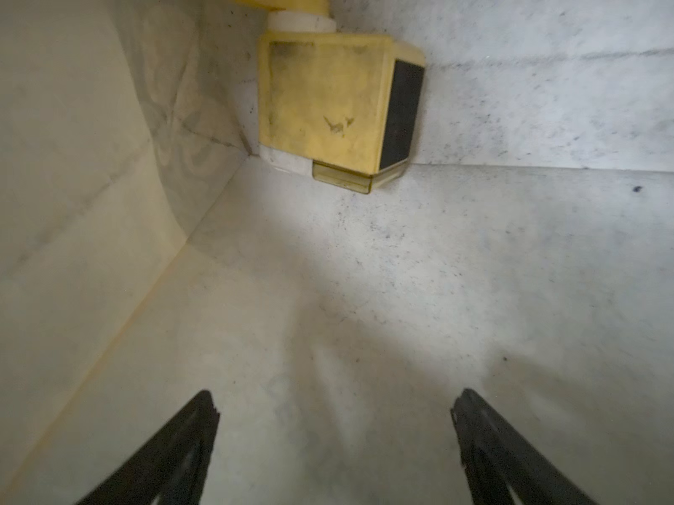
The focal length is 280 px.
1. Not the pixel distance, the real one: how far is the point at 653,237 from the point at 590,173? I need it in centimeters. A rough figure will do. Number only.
4
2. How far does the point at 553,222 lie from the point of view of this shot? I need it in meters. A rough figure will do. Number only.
0.14
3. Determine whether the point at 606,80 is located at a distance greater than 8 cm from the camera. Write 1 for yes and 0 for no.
1
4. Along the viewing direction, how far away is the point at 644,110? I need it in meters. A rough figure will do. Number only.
0.12
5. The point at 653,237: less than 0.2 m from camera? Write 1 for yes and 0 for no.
1
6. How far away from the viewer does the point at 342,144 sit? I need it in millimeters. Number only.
139
